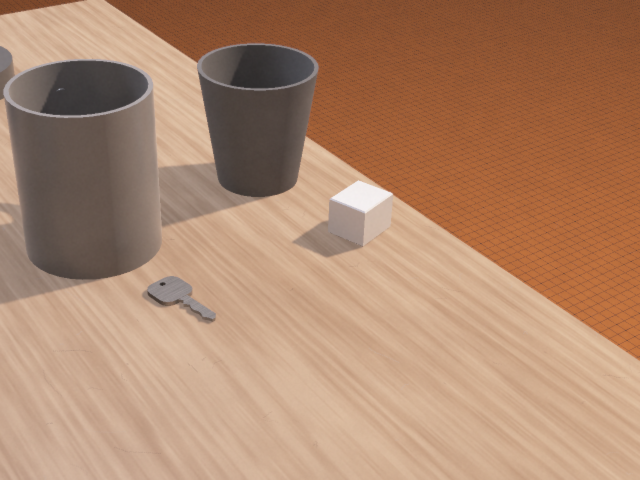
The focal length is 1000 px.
[INFO] measured depth of the key at (176, 294): 0.629 m
[INFO] the block at (360, 213) depth: 0.677 m
[INFO] closest between the cup at (257, 118) and the mug at (86, 166): the mug
[INFO] which farther the spot at (93, 229) or the spot at (326, 137): the spot at (326, 137)
[INFO] shallower of the spot at (55, 382) and the spot at (231, 10): the spot at (55, 382)
[INFO] the spot at (130, 115) observed depth: 0.603 m
[INFO] the spot at (256, 31)/the spot at (12, 257) closer to camera: the spot at (12, 257)
